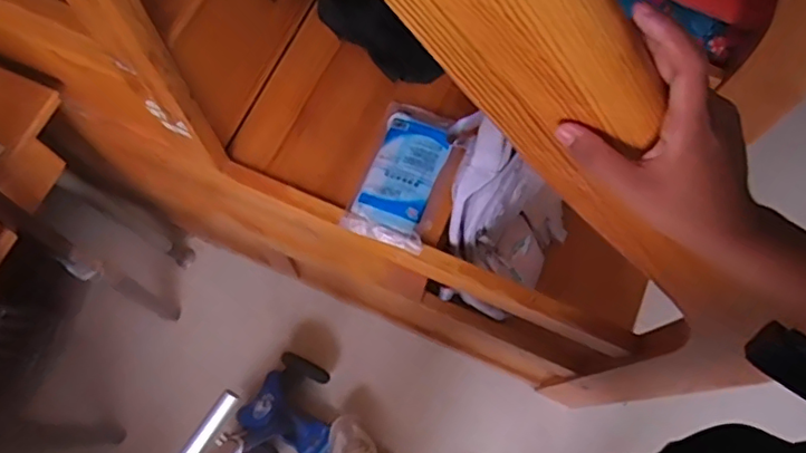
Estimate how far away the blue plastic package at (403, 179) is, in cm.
94.6
